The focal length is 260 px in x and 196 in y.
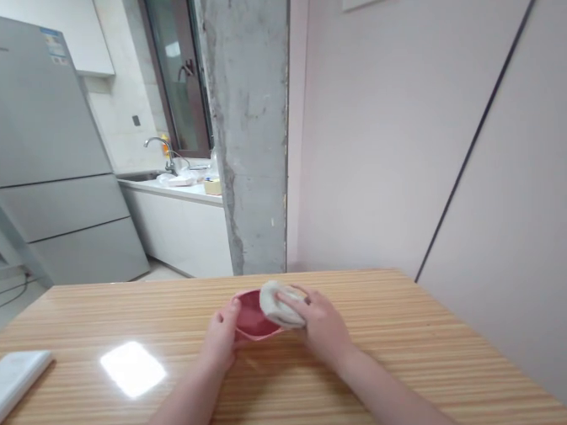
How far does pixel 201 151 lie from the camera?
209.4 cm

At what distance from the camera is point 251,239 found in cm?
89.9

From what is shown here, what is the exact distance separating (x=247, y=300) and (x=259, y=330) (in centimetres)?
7.1

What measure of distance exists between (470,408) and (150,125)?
2.471 m

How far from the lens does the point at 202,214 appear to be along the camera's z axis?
1.344 metres

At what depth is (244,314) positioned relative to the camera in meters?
0.426

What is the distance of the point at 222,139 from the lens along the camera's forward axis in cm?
79.4

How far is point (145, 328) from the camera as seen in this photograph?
434mm

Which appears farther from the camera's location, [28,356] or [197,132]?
[197,132]

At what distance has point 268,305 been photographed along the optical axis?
345 millimetres

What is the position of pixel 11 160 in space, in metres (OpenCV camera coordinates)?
(-1.197, -0.305, 1.065)

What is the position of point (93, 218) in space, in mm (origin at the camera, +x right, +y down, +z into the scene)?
(-1066, 45, 1356)

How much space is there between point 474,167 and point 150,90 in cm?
213.1

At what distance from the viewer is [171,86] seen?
6.709ft

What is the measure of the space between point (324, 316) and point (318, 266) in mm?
495

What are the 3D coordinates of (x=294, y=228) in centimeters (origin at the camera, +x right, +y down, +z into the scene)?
(3.3, 7.3, 83.6)

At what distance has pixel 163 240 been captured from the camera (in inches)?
63.90

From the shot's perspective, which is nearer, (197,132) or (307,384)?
(307,384)

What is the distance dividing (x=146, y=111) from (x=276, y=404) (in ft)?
7.852

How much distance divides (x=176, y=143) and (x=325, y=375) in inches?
85.65
